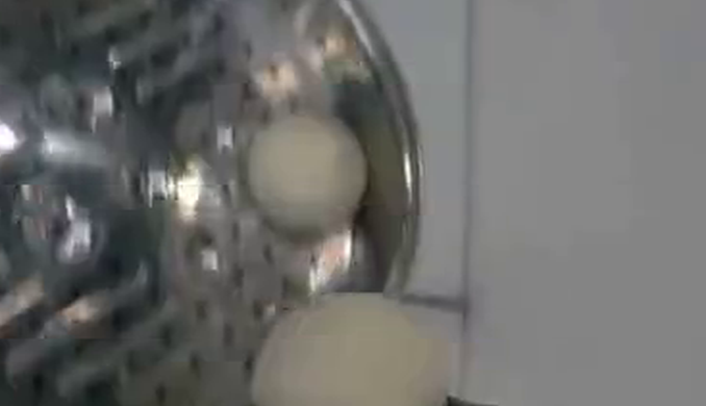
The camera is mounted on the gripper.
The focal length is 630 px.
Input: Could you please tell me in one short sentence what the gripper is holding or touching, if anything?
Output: I can't tell whether the gripper is holding or touching anything, as its fingers aren't clearly visible.
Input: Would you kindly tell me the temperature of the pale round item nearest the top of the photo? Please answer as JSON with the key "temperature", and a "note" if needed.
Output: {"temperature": null, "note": "The temperature can't be told from the photo."}
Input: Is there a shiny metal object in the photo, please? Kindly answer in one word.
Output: Yes
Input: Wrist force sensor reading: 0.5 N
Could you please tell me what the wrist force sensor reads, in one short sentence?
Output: The wrist force sensor reads 0.5 N.
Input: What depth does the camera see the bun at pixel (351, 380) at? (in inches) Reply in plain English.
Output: From the viewpoint of this photo, the bun at pixel (351, 380) is 7.2 in away.
